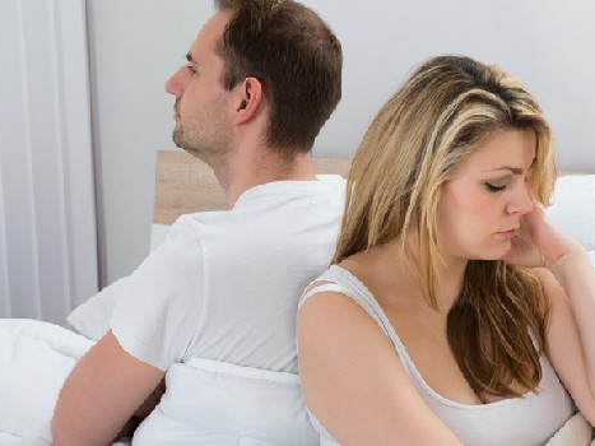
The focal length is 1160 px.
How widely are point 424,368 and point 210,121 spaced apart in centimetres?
49

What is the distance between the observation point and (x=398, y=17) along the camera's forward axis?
2405 mm

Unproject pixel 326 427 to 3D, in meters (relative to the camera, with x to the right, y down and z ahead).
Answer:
(0.03, 0.23, 1.28)

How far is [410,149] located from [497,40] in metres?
1.07

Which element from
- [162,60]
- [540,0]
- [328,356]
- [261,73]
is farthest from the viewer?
[162,60]

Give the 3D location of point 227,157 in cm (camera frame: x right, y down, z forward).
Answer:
(-10, -9, 160)

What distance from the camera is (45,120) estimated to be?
2842 millimetres

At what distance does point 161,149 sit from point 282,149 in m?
1.29

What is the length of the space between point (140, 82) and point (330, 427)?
1735mm

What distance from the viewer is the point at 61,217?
293 cm

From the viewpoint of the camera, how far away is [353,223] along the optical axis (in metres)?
1.38

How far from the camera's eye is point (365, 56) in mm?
2456

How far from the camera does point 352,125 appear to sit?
2.51 metres

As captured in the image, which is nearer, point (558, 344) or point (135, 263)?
point (558, 344)

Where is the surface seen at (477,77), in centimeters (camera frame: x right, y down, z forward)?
(20, -17, 132)

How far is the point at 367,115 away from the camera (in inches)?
97.9

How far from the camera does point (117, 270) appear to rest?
3.04 m

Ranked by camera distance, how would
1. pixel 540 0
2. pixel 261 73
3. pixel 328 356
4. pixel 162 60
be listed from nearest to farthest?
pixel 328 356
pixel 261 73
pixel 540 0
pixel 162 60

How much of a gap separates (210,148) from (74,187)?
1.40 meters

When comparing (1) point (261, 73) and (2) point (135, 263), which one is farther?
(2) point (135, 263)

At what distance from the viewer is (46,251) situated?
2.92 m

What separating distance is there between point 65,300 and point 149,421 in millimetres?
1535
